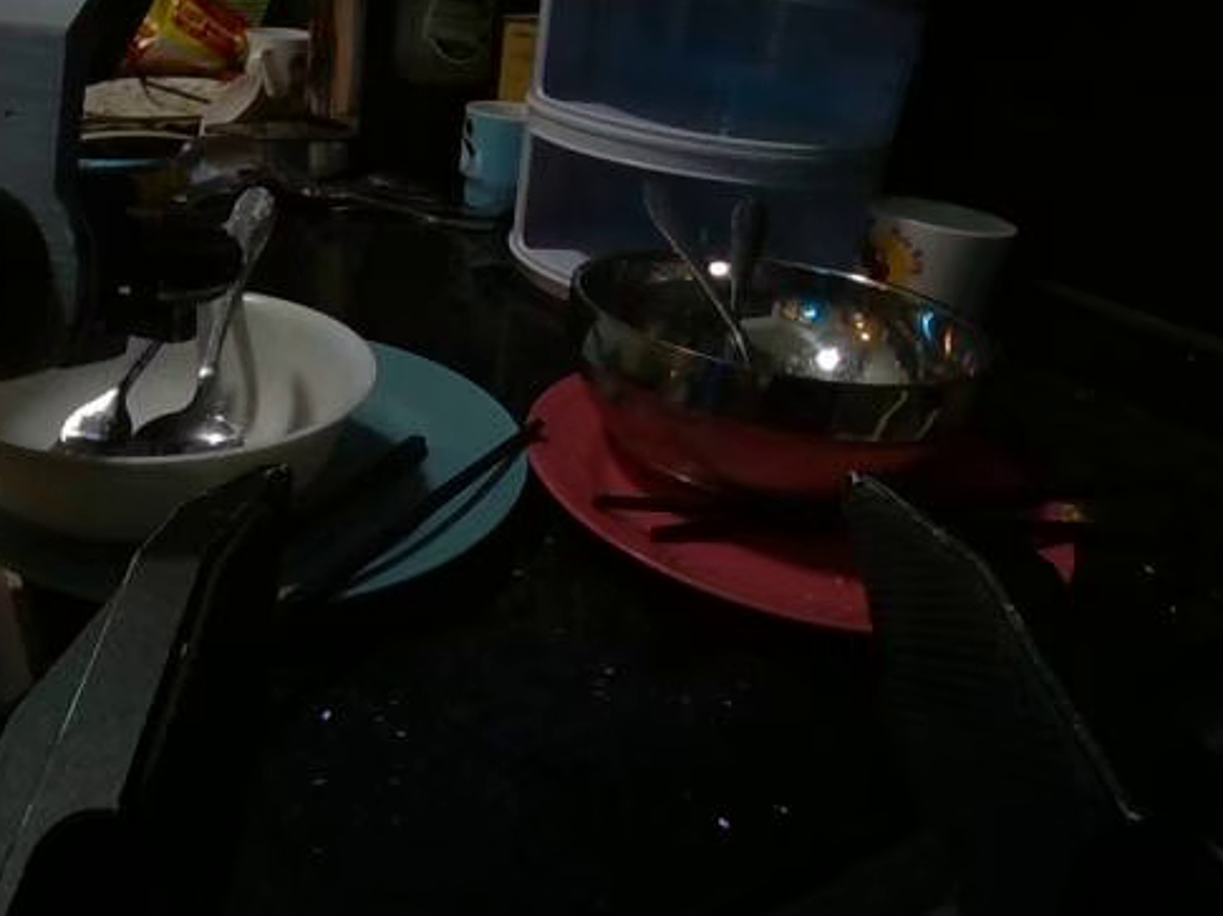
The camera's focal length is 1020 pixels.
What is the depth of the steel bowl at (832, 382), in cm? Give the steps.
True size: about 14.0 cm
Edge pixels: (580, 357), (971, 396)
Size in pixels = sqrt((971 - 580)^2 + (396 - 357)^2) = 393 px
Distance = focal length * true size / size in pixels = 1020 * 14.0 / 393 = 36.3 cm
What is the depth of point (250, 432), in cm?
37.7
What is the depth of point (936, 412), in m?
0.349
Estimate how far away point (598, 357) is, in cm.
39.1
